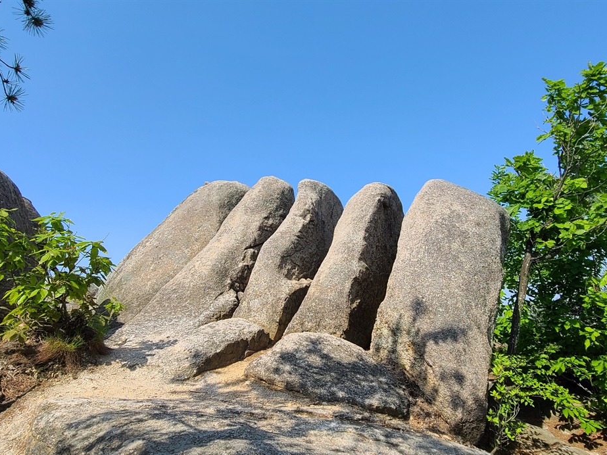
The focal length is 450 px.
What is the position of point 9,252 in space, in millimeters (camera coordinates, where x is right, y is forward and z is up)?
(-4510, 7084, -391)

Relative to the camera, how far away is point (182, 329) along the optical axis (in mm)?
8835

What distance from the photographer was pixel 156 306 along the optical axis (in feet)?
31.6

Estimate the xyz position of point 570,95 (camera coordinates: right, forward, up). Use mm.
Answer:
(4714, 7680, 2326)

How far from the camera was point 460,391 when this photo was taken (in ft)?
21.4

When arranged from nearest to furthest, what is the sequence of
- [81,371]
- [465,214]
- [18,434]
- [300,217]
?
[18,434] → [81,371] → [465,214] → [300,217]

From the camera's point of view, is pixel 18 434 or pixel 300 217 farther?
pixel 300 217

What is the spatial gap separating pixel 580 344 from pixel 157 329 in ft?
26.7

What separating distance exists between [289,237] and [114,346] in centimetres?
402

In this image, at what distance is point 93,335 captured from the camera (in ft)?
24.7

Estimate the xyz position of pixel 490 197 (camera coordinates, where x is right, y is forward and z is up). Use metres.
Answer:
(4.00, 9.35, 0.64)

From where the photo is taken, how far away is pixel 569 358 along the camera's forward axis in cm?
727

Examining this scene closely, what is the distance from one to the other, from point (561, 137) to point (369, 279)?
436 centimetres

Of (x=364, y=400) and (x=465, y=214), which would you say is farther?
(x=465, y=214)

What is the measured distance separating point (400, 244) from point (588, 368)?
4185 millimetres

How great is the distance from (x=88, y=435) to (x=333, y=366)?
3332 mm

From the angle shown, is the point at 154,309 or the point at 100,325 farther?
the point at 154,309

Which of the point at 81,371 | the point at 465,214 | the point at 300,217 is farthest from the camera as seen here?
the point at 300,217

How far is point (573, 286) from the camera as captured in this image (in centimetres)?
853

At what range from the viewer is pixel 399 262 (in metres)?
7.97

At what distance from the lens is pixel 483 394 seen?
6.56 metres

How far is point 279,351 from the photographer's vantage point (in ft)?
22.4

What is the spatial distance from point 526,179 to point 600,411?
14.3ft
